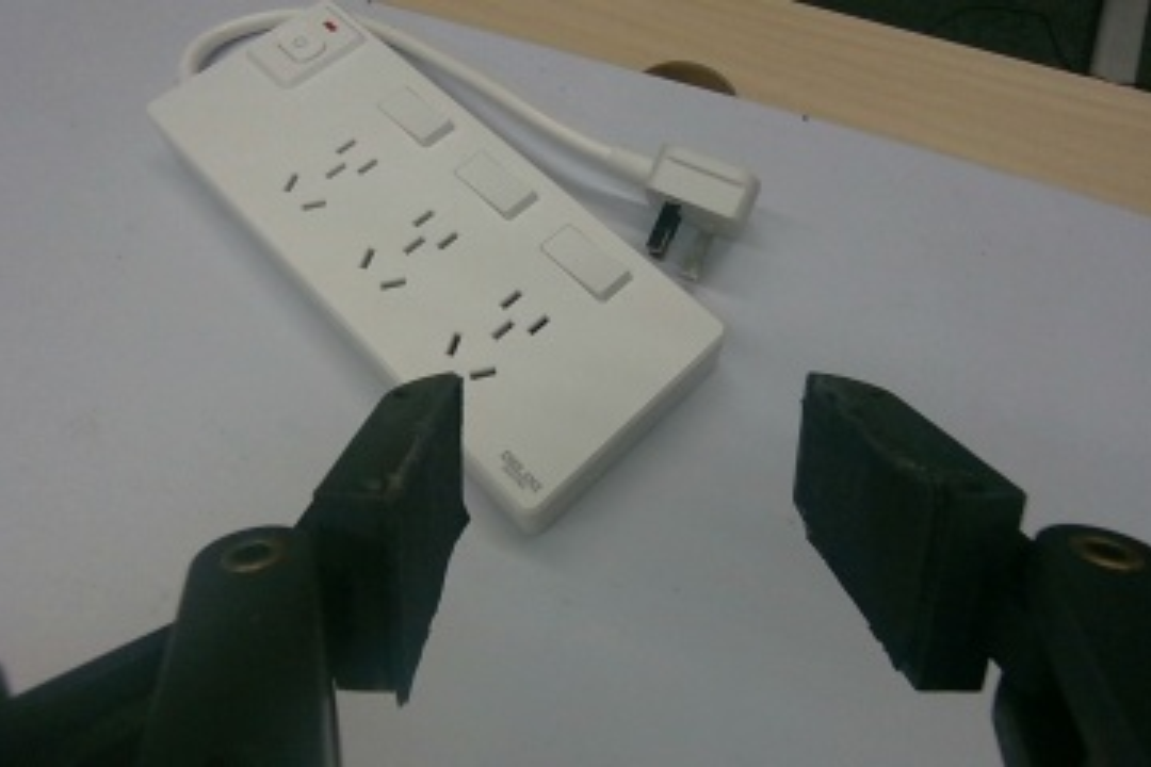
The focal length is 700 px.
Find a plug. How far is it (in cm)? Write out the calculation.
Pixel: (698, 186)
Opposite edges: (648, 189), (734, 232)
Apparent span = √((734 − 648)² + (232 − 189)²) = 96 px
True span ≈ 3.3 cm
Depth = focal length × true span ÷ apparent span = 700 × 3.3 ÷ 96 = 24.1 cm
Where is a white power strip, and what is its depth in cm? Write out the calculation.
Pixel: (461, 266)
Opposite edges: (340, 322), (518, 157)
Apparent span = √((518 − 340)² + (322 − 157)²) = 243 px
True span ≈ 8.3 cm
Depth = focal length × true span ÷ apparent span = 700 × 8.3 ÷ 243 = 23.9 cm
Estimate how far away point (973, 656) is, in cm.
7.2
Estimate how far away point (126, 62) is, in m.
0.297
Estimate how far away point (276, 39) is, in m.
0.263
